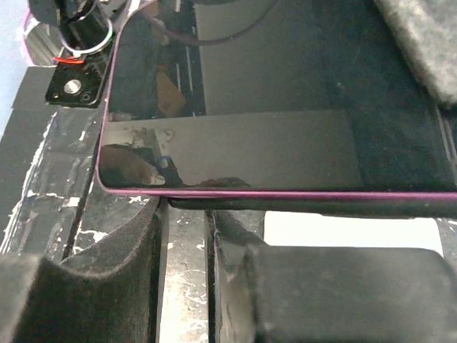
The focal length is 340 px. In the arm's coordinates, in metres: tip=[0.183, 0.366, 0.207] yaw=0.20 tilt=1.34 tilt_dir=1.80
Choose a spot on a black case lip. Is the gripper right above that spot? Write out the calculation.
Black case lip: at (343, 205)
Going straight down, the gripper lands at: (187, 197)
Offset right in the picture ≈ 0.041 m
Offset up in the picture ≈ -0.031 m
Picture right, in the arm's axes = (cos(yaw), sin(yaw)) = (cos(0.20), sin(0.20)) = (0.980, 0.199)
Picture up, in the arm's axes = (-sin(yaw), cos(yaw)) = (-0.199, 0.980)
Move = offset right * picture right + offset up * picture up = 0.041 * (0.980, 0.199) + (-0.031) * (-0.199, 0.980) = (0.046, -0.022) m
Target = tip + move = (0.183, 0.366) + (0.046, -0.022) = (0.229, 0.344) m
Length of the move = sqrt(0.046^2 + (-0.022)^2) = 0.051 m
Lined up (within 0.02 m)? 0.051 >= 0.02, so no
